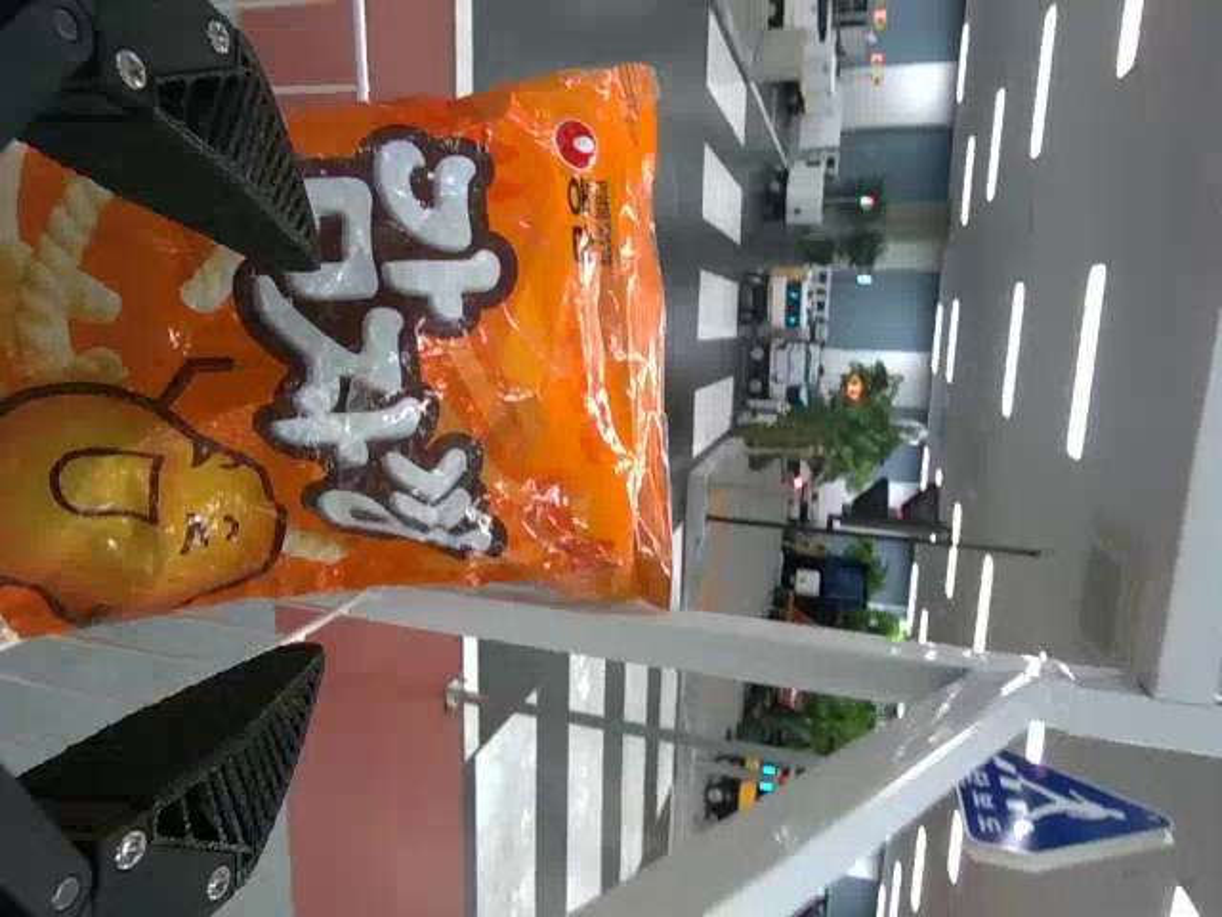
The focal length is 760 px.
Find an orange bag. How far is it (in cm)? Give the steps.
Position in the image: (554, 381)
Edge pixels: (316, 105), (339, 590)
Span in pixels = √((339 - 316)² + (590 - 105)²) = 486 px
Real span ≈ 14.0 cm
Depth = focal length · real span / span in pixels = 760 · 14.0 / 486 = 21.9 cm
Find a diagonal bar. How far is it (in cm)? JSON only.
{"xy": [841, 786], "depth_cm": 15.6}
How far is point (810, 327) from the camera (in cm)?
798.6
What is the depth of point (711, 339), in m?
6.298
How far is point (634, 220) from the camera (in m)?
0.230
